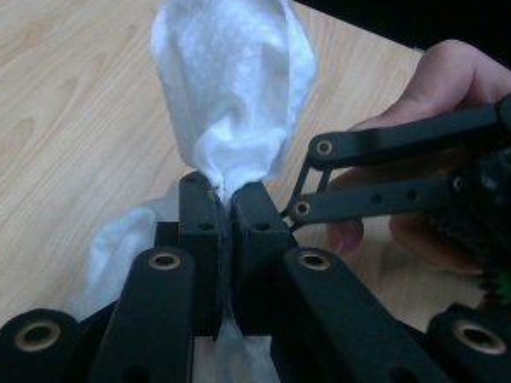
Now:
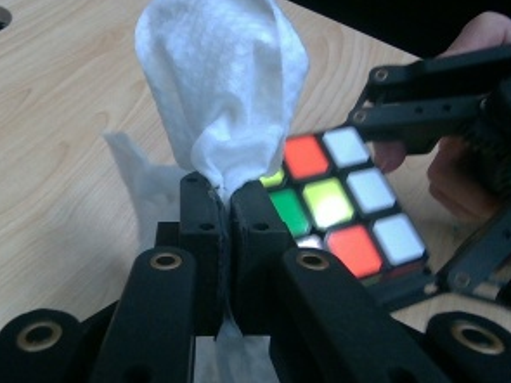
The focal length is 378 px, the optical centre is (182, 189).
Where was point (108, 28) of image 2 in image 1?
[34, 19]
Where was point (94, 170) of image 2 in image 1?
[16, 189]
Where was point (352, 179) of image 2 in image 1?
moved
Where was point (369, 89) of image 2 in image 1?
moved
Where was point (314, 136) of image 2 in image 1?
moved
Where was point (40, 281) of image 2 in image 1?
out of view
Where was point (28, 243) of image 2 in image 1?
out of view
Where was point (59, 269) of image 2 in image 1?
out of view
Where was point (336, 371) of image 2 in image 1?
on the gripper
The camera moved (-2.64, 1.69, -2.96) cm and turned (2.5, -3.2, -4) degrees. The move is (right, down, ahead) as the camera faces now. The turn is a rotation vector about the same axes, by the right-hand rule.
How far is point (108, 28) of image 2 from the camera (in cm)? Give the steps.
In image 1: (34, 19)
Lens distortion: small
Corrected for the turn = (34, 19) rotated by (-2.5, 3.2, 4) degrees = (71, 33)
Shift in x = 71 - 108 = -37 px
Pixels from centre = 71 - 182 = -111 px
Depth = (focal length * move right - pixels from centre * move ahead) / shift = (378 * (-2.64) - (-111) * (-2.96)) / (-37) = (-997.92 - 328.56) / (-37) = -1326.48 / (-37) = 35.9 cm
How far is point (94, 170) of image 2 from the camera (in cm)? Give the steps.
In image 1: (16, 189)
Lens distortion: small
Corrected for the turn = (16, 189) rotated by (-2.5, 3.2, 4) degrees = (40, 195)
Shift in x = 40 - 94 = -54 px
Pixels from centre = 40 - 182 = -142 px
Depth = (focal length * move right - pixels from centre * move ahead) / shift = (378 * (-2.64) - (-142) * (-2.96)) / (-54) = (-997.92 - 420.32) / (-54) = -1418.24 / (-54) = 26.3 cm
